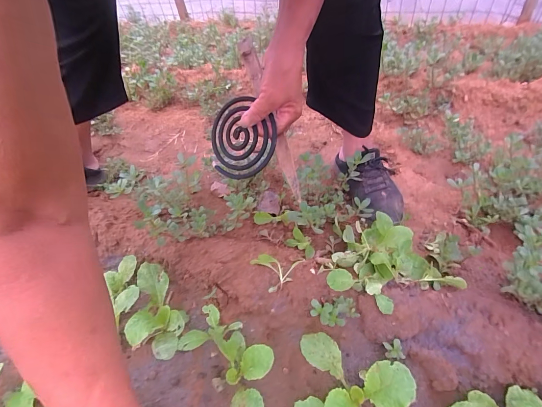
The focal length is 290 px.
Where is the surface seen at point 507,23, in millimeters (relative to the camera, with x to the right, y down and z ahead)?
(1034, -786, 1257)

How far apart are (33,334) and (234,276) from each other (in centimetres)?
27.8

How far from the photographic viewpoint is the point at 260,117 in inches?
15.13

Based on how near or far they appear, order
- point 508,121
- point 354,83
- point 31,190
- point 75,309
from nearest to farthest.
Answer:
point 31,190 < point 75,309 < point 354,83 < point 508,121

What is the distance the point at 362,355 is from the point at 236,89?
855 millimetres

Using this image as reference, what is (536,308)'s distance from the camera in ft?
1.282

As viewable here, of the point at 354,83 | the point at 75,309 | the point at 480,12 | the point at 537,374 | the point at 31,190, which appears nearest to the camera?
the point at 31,190

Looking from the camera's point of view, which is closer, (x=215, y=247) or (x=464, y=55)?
(x=215, y=247)

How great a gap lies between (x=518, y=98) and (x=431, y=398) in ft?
2.707

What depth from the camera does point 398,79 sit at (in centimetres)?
89.3

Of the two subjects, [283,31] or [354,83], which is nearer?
[283,31]

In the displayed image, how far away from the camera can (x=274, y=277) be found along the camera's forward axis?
44.4cm

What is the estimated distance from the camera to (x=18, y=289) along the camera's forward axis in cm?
19.6

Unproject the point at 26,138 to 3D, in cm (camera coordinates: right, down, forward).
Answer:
(-14.8, -3.9, 17.5)

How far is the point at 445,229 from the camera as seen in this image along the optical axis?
0.557 meters

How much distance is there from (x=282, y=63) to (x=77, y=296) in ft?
1.061

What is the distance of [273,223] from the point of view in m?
0.583

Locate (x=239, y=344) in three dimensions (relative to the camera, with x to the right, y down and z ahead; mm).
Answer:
(-43, 193, 395)

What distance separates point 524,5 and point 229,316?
170.0cm

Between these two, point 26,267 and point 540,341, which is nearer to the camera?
point 26,267

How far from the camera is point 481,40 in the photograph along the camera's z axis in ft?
3.808

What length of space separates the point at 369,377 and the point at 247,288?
0.199 metres

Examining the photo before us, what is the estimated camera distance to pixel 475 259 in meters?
0.502
